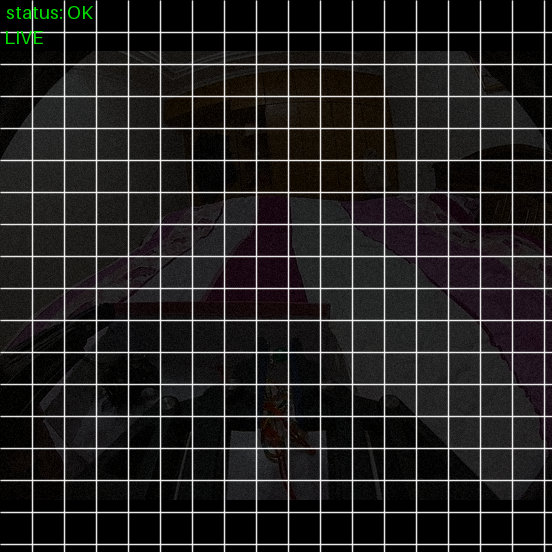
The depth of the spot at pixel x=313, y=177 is 2.154 meters.
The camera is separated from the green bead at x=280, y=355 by 0.113 meters.
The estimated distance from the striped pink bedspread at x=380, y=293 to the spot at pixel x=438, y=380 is 0.186 meters.
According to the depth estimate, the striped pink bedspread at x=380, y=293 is 0.318 meters from the camera.
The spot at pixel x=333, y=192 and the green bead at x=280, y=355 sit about 2.493 meters from each other.
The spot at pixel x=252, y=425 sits 0.064 meters from the camera.
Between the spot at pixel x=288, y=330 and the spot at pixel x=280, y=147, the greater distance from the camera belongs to the spot at pixel x=280, y=147.
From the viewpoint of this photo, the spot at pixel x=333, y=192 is 2.208 meters away.
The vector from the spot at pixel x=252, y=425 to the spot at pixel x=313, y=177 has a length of 2.521 meters.
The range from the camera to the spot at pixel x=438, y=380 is 0.153 meters.
